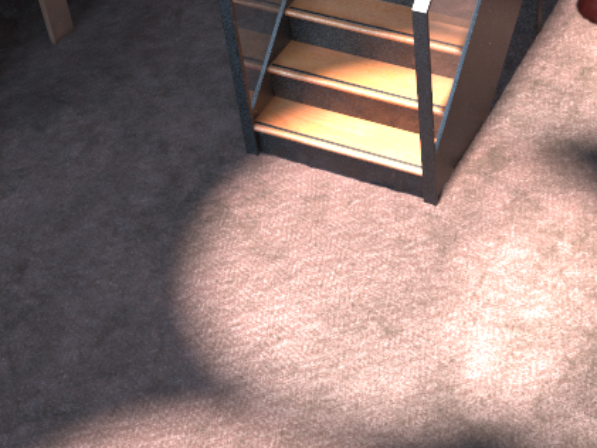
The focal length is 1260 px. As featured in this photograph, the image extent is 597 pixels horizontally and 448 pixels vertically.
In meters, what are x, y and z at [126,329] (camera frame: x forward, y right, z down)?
(6.44, -0.86, 0.53)

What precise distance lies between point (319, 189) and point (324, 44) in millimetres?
862

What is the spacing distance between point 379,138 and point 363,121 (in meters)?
0.18

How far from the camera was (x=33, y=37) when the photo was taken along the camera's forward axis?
27.5 feet

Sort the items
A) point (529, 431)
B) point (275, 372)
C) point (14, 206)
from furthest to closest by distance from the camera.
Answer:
point (14, 206), point (275, 372), point (529, 431)

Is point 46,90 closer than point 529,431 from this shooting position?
No

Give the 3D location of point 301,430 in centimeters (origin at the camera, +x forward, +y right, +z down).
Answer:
(587, 2, 95)

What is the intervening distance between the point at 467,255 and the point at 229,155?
1605mm

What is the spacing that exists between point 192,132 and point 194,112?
0.64 feet

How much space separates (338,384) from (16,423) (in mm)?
1534

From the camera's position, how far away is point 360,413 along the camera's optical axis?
5905 millimetres

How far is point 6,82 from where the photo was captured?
26.5 ft

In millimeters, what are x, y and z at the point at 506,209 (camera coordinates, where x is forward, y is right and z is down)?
(6754, 1128, -81)

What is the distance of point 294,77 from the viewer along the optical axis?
23.3ft

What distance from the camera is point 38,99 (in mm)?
7895

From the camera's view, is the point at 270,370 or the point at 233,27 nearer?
the point at 270,370

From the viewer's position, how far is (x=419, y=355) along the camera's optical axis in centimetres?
610

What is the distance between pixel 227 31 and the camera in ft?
22.0

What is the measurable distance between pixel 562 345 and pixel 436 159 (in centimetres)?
126

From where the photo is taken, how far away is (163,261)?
676cm

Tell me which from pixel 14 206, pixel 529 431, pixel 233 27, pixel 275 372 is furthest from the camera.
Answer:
pixel 14 206

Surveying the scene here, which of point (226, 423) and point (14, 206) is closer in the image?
point (226, 423)

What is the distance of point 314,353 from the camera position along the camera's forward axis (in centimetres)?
619
